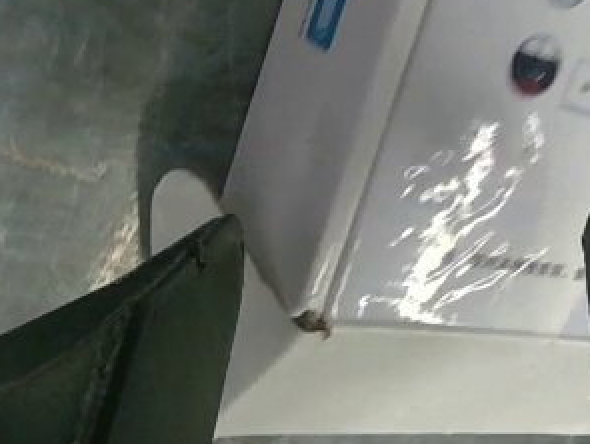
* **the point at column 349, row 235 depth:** 0.16 m.
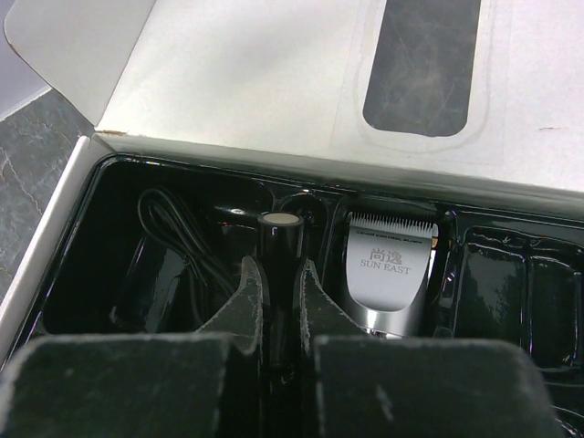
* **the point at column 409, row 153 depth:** 0.15 m.
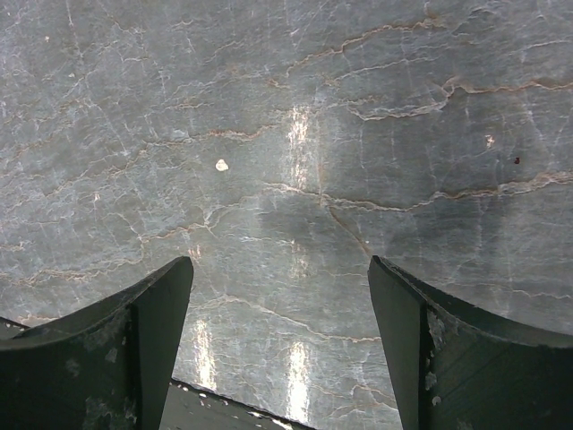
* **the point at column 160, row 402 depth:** 0.11 m.
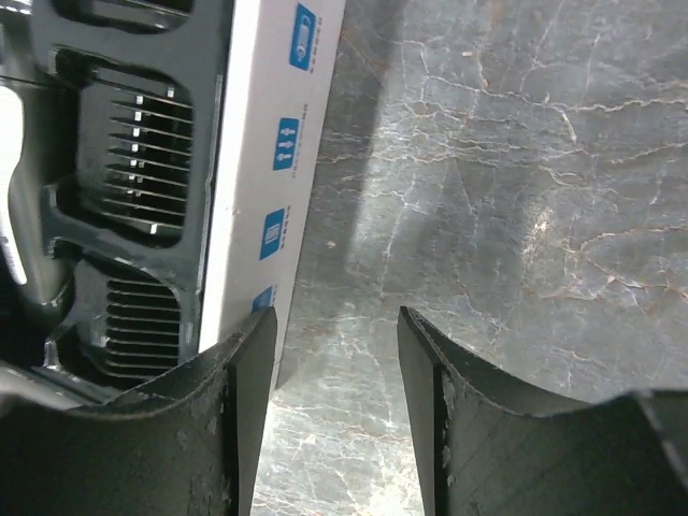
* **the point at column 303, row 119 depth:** 0.14 m.
